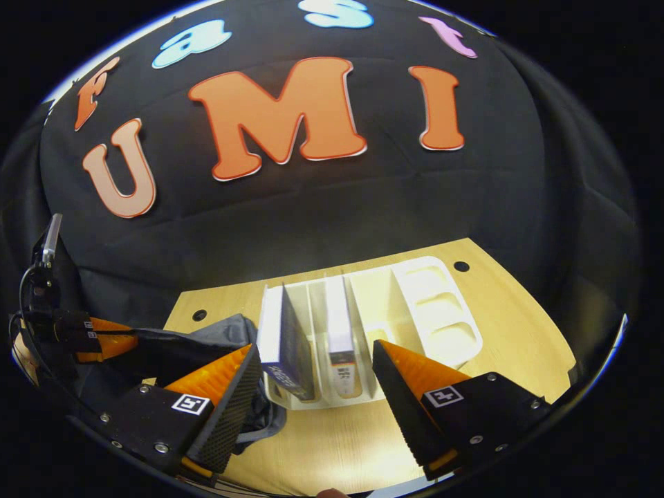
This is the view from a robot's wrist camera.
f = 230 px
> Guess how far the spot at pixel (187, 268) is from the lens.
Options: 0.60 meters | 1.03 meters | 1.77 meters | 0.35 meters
0.60 meters
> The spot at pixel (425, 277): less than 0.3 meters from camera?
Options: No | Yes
No
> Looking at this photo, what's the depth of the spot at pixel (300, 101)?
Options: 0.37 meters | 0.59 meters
0.37 meters
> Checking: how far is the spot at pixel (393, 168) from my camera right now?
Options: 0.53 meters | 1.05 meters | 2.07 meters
0.53 meters
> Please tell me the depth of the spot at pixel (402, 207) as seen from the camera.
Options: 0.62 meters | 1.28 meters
0.62 meters
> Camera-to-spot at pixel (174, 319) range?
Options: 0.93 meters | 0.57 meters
0.57 meters
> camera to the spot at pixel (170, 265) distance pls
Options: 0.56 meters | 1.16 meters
0.56 meters
